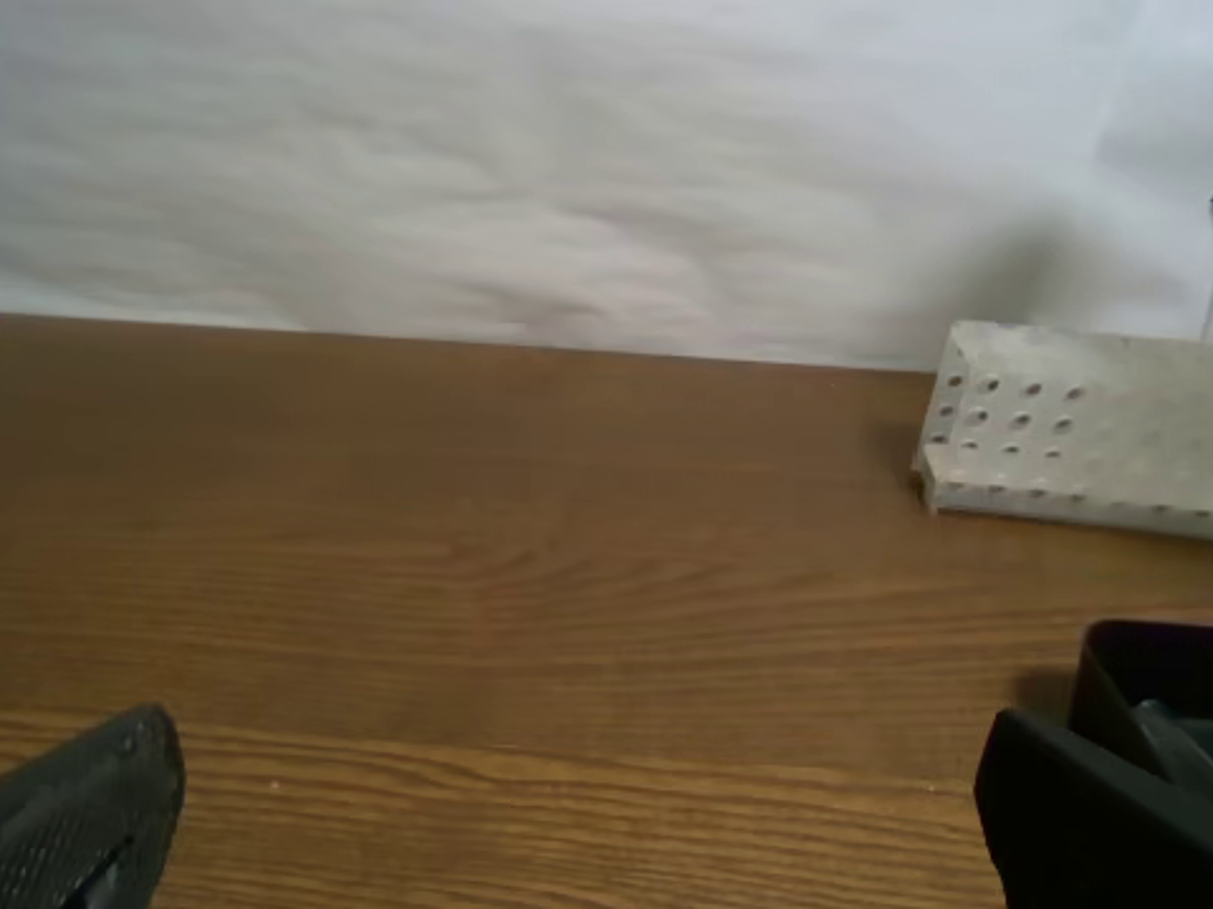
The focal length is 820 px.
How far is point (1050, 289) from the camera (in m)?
0.587
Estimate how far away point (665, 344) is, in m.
0.633
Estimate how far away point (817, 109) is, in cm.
54.2
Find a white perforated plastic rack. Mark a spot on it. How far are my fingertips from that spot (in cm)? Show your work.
Where the fingertips would meet: pixel (575, 759), depth ≈ 9.6 cm
White perforated plastic rack: pixel (1143, 433), depth ≈ 43.6 cm
Forward = object depth - fingertip depth = 43.6 - 9.6 = 34.0 cm
Right of the fingertips ≈ 30.5 cm
Down from the fingertips ≈ -4.8 cm
Total distance = √(forward² + right² + down²) = √(34.0² + 30.5² + (-4.8)²) = 45.9 cm
